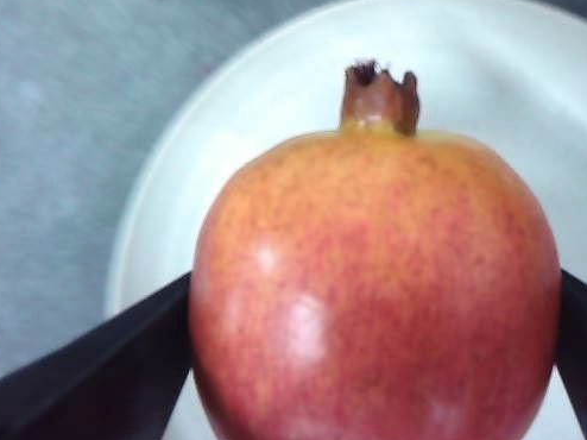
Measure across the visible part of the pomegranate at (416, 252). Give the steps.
Physical size ~ 6.7 cm
Endpoints: (196, 252), (555, 252)
Size in pixels = 555 - 196 = 359 px
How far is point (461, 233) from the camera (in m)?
0.088
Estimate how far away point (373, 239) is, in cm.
8.4
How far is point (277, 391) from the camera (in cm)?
8.1
